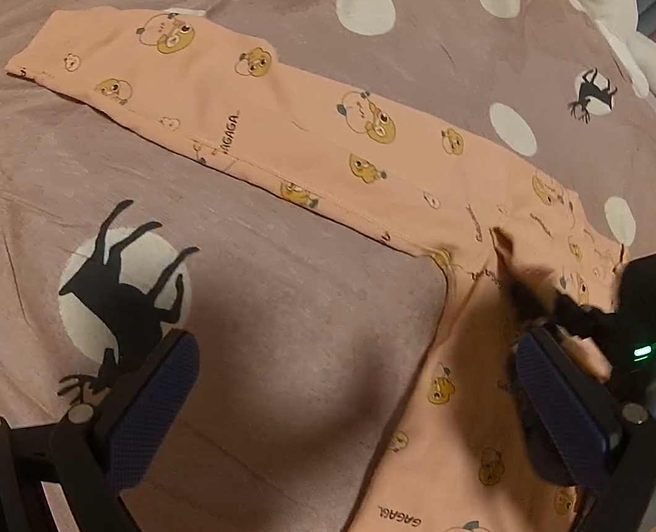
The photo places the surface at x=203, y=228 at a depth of 0.190 metres.
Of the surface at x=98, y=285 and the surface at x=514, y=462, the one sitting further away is the surface at x=514, y=462.
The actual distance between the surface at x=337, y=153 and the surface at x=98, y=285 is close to 0.158 metres.
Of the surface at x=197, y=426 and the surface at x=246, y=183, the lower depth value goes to the surface at x=197, y=426.
